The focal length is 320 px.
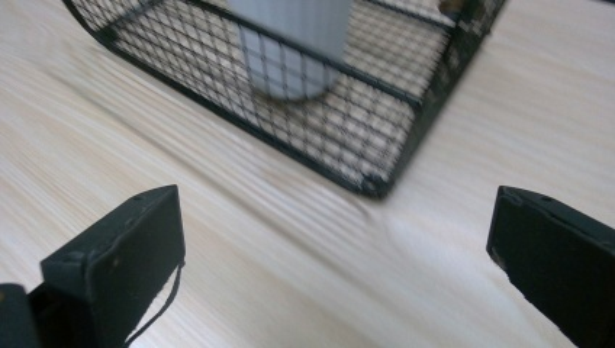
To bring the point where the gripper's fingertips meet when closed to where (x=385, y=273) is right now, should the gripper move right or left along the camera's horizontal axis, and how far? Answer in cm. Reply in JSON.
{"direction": "right", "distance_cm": 3.8}

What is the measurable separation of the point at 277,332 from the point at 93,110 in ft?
0.770

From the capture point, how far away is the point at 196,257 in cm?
19.7

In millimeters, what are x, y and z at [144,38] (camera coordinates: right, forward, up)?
(-159, 306, 132)

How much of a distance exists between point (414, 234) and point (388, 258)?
0.080ft

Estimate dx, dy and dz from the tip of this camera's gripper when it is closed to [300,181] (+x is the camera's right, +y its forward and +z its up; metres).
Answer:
(-0.013, 0.111, 0.001)

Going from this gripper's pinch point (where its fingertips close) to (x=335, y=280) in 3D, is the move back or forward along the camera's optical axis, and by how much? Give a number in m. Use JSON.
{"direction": "forward", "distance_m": 0.075}

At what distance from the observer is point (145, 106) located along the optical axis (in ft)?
0.871

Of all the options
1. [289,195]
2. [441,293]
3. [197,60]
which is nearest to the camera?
[441,293]

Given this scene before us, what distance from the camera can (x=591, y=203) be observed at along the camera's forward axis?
20.9 centimetres

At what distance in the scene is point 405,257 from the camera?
19.4 cm

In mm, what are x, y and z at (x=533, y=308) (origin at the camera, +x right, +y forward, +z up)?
(128, 177, -76)

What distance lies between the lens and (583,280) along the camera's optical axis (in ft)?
0.203

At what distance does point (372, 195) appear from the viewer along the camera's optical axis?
21.3 centimetres

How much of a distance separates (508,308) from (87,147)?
0.309m

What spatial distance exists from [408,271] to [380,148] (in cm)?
8.8

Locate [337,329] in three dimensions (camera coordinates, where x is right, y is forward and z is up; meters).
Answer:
(0.017, 0.174, -0.087)

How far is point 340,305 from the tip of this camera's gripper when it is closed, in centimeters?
9.8

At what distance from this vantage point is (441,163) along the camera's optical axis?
0.750 feet

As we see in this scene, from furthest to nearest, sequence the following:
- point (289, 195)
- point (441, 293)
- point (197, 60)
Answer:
point (197, 60) → point (289, 195) → point (441, 293)

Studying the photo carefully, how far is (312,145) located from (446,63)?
0.126m

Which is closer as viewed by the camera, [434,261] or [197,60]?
[434,261]

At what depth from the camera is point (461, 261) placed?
0.628 ft

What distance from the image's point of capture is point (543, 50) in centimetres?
29.0

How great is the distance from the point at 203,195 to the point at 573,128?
0.284m

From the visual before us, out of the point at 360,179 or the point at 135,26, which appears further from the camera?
the point at 135,26

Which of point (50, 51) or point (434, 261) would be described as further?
point (50, 51)
